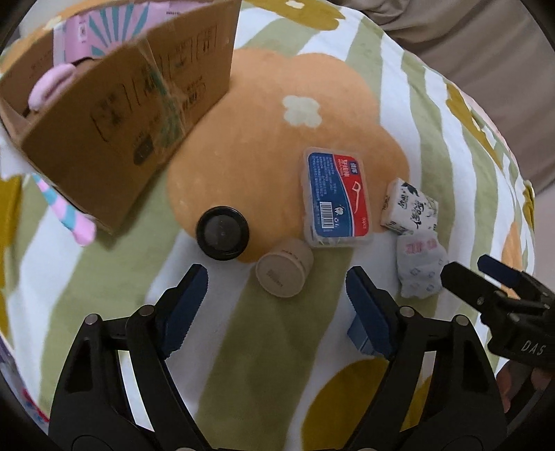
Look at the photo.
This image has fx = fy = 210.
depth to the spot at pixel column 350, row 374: 140 millimeters.
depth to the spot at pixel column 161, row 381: 41 millimeters.
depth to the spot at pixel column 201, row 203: 158 millimeters.
